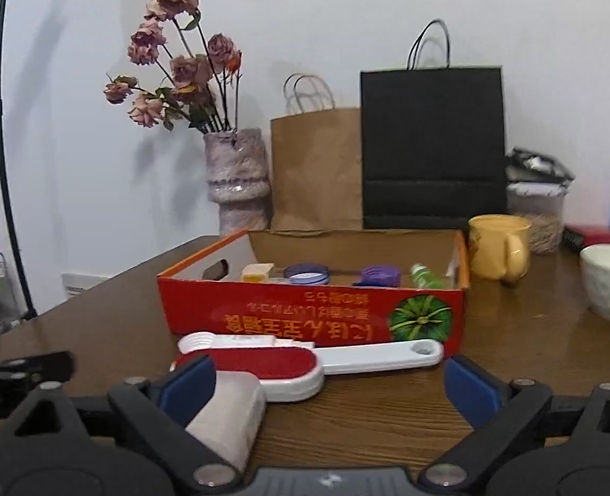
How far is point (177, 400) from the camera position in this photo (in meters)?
0.101

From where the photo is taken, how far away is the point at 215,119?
0.778 m

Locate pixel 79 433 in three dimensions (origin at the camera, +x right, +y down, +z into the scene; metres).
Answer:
(-0.045, 0.036, 0.062)

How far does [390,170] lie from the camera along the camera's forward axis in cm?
66.2

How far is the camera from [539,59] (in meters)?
0.590

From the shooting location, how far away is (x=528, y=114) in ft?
2.072

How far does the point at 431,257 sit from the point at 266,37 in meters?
0.603

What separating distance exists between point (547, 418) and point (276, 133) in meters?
0.792

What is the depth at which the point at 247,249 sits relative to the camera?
2.005ft

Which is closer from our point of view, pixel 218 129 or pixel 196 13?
pixel 196 13

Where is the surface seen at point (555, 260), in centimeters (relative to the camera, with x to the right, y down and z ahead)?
(41.3, 1.6, 55.9)

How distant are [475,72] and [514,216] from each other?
24.6 cm

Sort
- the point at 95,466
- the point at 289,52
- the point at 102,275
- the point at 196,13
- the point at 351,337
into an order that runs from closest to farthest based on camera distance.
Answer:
the point at 95,466 < the point at 351,337 < the point at 196,13 < the point at 289,52 < the point at 102,275

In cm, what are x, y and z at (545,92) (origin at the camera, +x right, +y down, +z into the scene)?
(44.7, -30.3, 60.5)

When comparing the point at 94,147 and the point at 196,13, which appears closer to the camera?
the point at 196,13

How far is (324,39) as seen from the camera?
2.428ft

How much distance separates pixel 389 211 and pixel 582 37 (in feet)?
1.747

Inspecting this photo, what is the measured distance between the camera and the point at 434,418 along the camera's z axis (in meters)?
0.261

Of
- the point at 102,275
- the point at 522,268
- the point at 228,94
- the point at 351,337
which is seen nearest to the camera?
the point at 351,337

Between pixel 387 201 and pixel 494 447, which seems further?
pixel 387 201

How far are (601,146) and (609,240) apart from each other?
0.633 feet

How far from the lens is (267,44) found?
78.8cm

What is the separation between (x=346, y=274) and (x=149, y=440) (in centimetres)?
52.3
